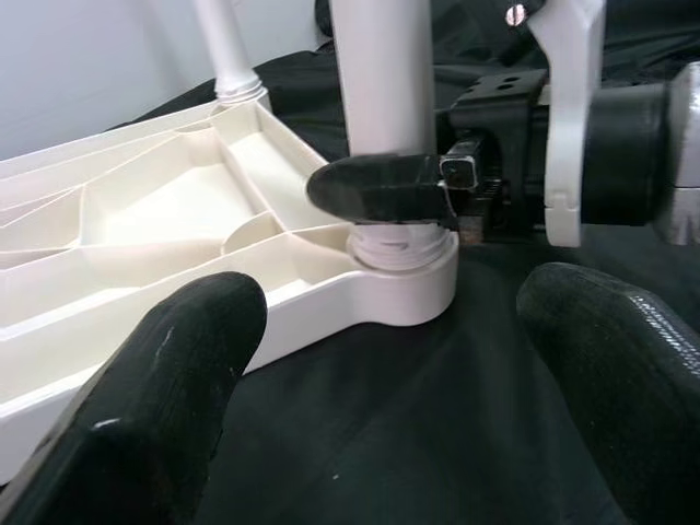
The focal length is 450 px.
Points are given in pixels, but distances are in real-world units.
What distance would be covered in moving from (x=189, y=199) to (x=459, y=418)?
249 mm

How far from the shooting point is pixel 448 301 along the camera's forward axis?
21.6 cm

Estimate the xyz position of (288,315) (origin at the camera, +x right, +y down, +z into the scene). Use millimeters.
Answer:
(-29, 24, 201)

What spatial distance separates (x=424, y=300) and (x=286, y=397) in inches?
2.97

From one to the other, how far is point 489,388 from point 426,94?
0.118m

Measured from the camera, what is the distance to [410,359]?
0.652 feet

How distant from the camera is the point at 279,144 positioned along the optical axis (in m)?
0.372

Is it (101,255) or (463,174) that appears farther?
(101,255)

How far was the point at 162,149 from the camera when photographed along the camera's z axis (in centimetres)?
36.6

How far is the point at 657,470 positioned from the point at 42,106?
0.598 meters

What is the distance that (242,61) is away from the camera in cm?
40.8

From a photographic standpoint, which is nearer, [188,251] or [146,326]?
[146,326]

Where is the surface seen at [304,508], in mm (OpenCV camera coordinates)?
(-17, 86, 156)

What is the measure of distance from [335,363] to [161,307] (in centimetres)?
13.6

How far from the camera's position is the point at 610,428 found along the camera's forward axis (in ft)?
0.232

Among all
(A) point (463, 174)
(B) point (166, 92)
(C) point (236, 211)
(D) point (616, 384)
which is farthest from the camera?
(B) point (166, 92)

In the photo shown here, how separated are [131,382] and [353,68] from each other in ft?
0.468

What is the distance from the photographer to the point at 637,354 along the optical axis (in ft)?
0.216

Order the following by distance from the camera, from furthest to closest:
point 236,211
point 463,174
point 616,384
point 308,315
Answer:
point 236,211 > point 308,315 > point 463,174 > point 616,384

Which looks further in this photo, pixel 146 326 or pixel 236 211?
pixel 236 211

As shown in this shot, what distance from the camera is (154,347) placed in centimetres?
6.7

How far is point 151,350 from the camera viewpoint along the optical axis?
0.216 feet

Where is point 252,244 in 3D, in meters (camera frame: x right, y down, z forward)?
(-0.055, -0.009, 0.246)
